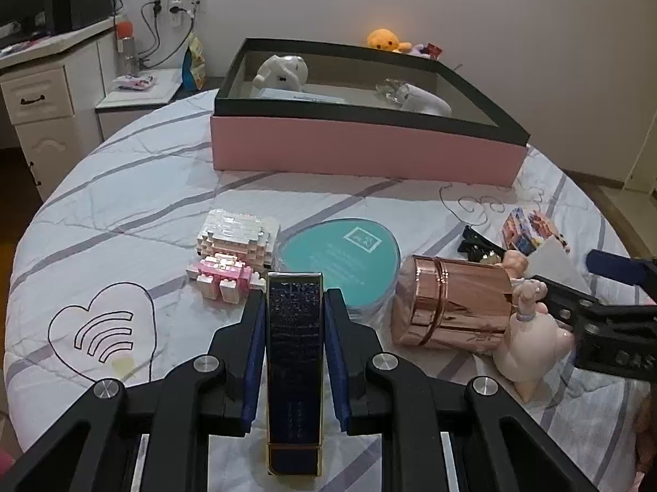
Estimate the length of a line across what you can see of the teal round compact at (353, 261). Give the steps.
Physical size ~ 5.1 cm
Endpoints: (301, 230), (394, 287)
Size in the image = sqrt((394 - 301)**2 + (287 - 230)**2) = 109 px
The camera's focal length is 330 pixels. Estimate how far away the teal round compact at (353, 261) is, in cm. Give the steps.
Distance from the camera = focal length * physical size / size in the image = 330 * 5.1 / 109 = 15.4 cm
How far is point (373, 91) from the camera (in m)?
0.412
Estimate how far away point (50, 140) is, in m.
0.905
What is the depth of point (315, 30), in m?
1.235
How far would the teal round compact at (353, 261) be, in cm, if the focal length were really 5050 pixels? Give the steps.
Distance from the camera = focal length * physical size / size in the image = 5050 * 5.1 / 109 = 236.3 cm
